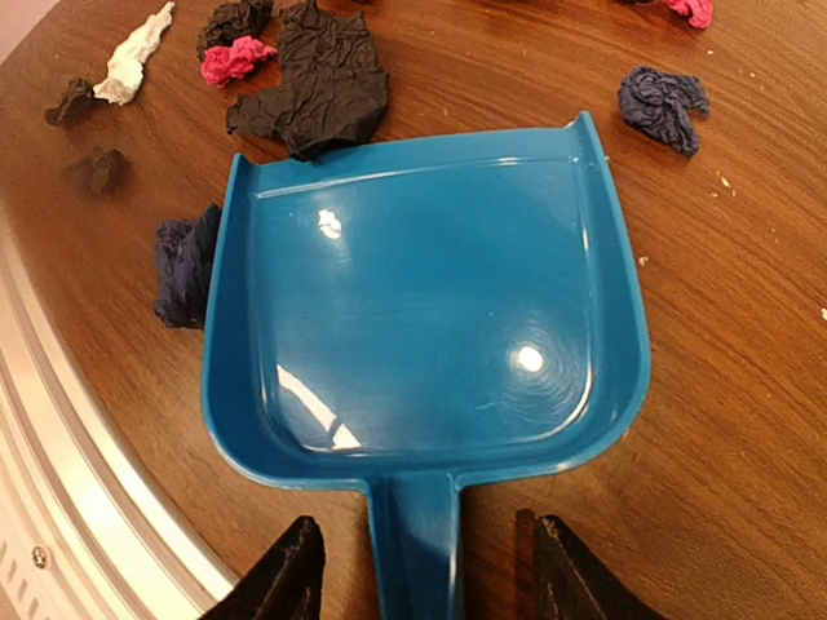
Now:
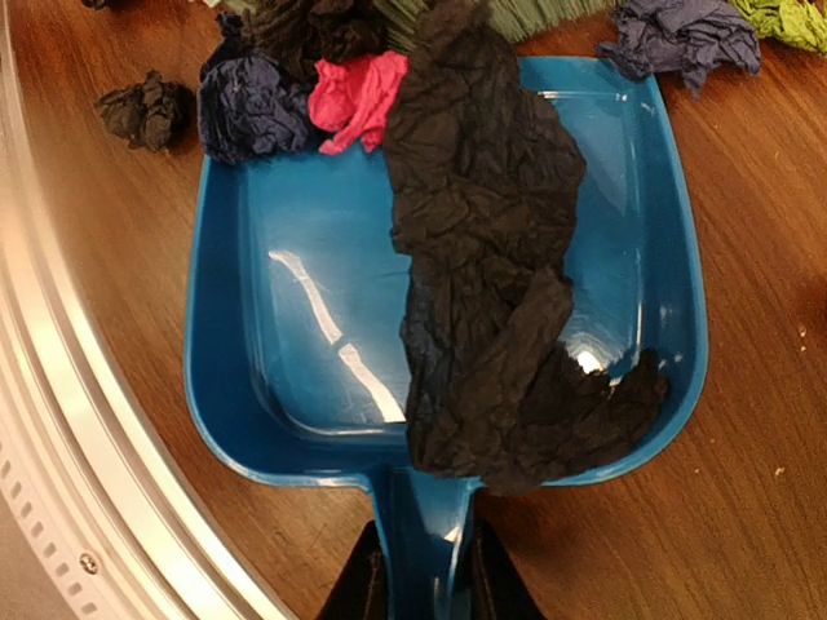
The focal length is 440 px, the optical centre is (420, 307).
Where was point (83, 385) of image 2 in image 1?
[44, 380]
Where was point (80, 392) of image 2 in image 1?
[42, 387]
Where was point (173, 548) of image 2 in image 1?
[105, 505]
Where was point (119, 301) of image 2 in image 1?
[74, 303]
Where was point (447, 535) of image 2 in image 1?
moved
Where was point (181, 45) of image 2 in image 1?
[116, 134]
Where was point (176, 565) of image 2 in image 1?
[108, 524]
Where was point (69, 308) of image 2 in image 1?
[38, 325]
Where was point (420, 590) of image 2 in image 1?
on the gripper
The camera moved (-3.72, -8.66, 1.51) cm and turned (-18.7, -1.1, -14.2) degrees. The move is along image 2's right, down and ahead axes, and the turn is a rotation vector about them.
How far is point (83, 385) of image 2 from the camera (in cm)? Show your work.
In image 1: (44, 380)
Lens distortion: too large to triangulate
Depth by eye ~ 13.0 cm
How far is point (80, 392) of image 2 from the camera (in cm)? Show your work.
In image 1: (42, 387)
Lens distortion: too large to triangulate
Depth by eye ~ 13.1 cm
